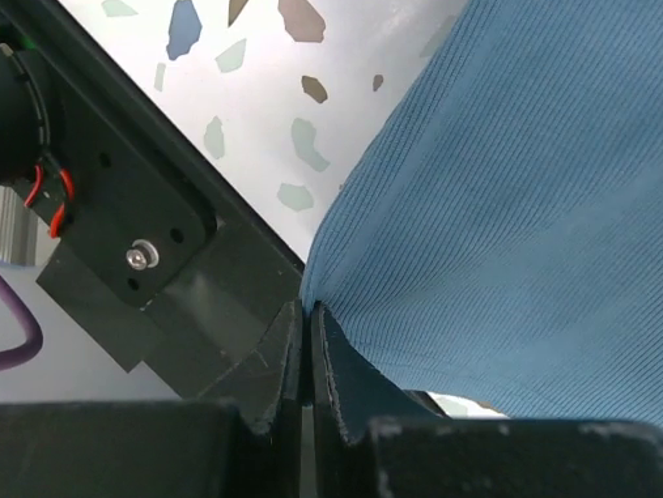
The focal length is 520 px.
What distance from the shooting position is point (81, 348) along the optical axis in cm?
27.1

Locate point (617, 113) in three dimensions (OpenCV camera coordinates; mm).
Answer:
(72, -34, 132)

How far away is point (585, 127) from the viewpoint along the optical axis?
0.134 metres

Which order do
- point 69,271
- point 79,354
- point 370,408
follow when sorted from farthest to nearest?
point 79,354 > point 69,271 > point 370,408

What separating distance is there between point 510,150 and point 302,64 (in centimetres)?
7.1

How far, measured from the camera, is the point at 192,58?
0.579 ft

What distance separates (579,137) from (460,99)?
0.109ft

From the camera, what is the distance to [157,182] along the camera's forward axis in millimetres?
192

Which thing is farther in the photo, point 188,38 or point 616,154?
point 188,38

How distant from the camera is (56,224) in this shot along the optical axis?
21.8cm

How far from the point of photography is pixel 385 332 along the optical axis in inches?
6.22

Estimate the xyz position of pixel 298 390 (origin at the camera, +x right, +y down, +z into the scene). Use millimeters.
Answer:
(-6, 25, 90)

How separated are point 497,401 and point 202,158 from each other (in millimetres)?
139

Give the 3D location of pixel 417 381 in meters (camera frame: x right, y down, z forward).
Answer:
(0.029, 0.044, 0.173)

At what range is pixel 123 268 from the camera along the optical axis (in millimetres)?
222

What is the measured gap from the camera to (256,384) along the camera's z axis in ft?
0.279

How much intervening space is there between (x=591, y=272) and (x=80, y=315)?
0.231m

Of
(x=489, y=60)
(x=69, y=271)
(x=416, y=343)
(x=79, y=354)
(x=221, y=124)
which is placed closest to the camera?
(x=489, y=60)

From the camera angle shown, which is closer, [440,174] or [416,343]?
[440,174]

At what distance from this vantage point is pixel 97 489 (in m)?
0.030

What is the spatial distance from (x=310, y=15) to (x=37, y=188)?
0.139 m

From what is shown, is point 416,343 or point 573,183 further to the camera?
point 416,343

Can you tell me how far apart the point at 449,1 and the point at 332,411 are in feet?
0.387
